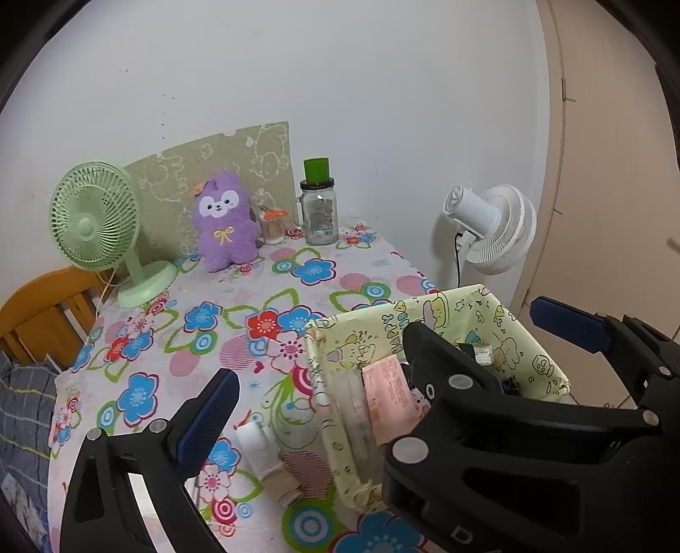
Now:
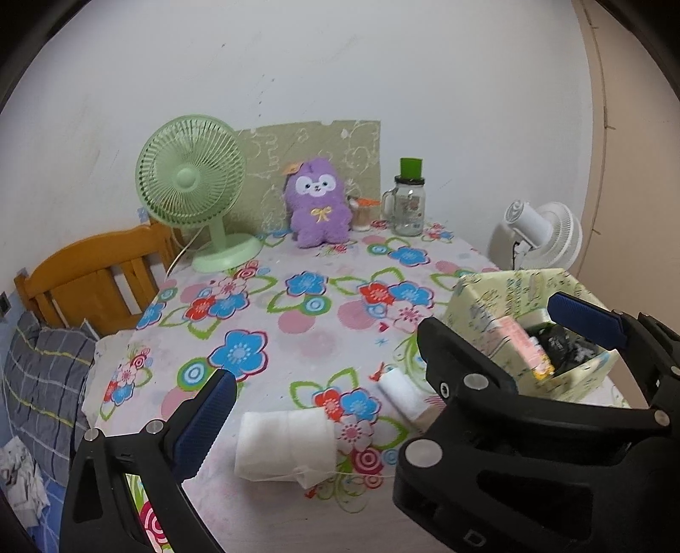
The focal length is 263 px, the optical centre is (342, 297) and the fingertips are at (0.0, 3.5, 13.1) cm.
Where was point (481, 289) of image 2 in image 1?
[344, 331]
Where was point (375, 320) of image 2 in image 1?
[253, 359]
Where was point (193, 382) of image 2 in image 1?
[107, 424]
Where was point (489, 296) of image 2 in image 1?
[358, 338]
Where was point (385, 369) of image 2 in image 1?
[250, 417]
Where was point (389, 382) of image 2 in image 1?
[242, 437]
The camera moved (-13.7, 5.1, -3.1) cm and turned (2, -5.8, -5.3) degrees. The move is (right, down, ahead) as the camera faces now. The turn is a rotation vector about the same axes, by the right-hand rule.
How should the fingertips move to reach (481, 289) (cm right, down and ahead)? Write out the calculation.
Match in image 1: (344, 331)
Lens distortion: too large to triangulate
Depth by eye ≈ 26.7 cm
Right of the camera ≈ 15.6 cm
Down from the camera ≈ -0.9 cm
From the fingertips = (right, down, depth) - fingertips = (15.6, -0.9, 26.7) - (0.0, 3.5, 13.1) = (15.6, -4.4, 13.6) cm
Between the fingers? no
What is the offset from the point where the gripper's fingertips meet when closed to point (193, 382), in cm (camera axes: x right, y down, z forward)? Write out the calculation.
Match in image 1: (107, 424)
Lens distortion: too large to triangulate
Depth by eye ≈ 27.7 cm
Right of the camera ≈ -18.6 cm
Down from the camera ≈ 10.6 cm
From the fingertips = (right, down, depth) - fingertips = (-18.6, 10.6, 27.7) - (0.0, 3.5, 13.1) = (-18.6, 7.1, 14.6) cm
Between the fingers? no
